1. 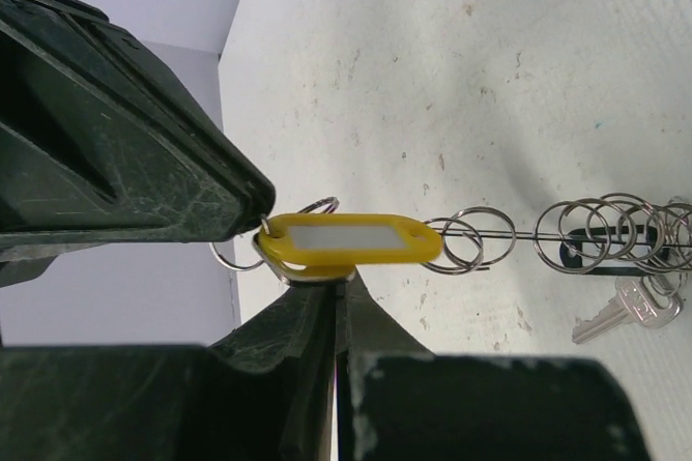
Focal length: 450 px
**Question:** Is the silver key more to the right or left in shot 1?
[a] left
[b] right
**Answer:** [b]

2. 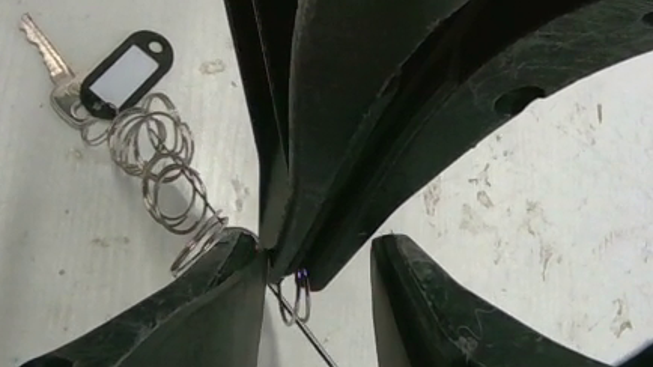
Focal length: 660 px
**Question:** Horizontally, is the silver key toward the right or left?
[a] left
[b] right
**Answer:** [a]

